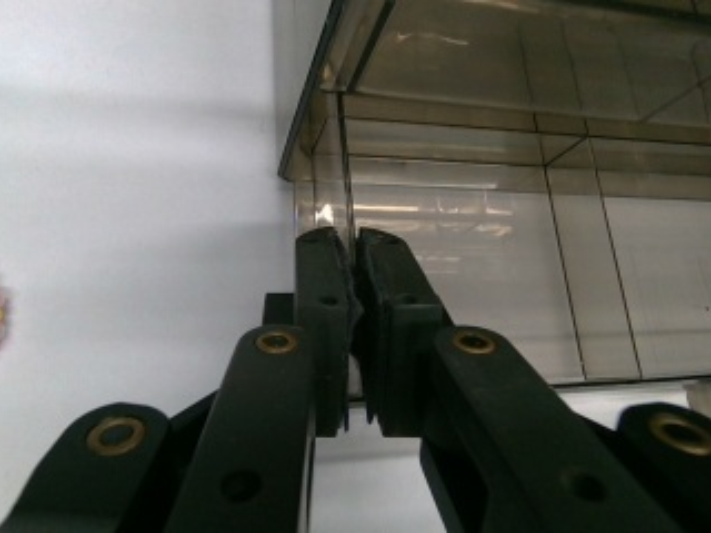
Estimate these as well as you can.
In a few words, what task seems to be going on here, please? Handling a see-through box
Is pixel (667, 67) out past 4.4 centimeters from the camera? Yes
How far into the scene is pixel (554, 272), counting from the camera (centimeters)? 14.8 centimeters
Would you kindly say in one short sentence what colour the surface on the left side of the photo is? The surface is white or pale grey.
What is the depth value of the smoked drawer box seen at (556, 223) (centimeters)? 15.2 centimeters
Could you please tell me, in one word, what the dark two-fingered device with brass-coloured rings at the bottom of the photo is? Gripper
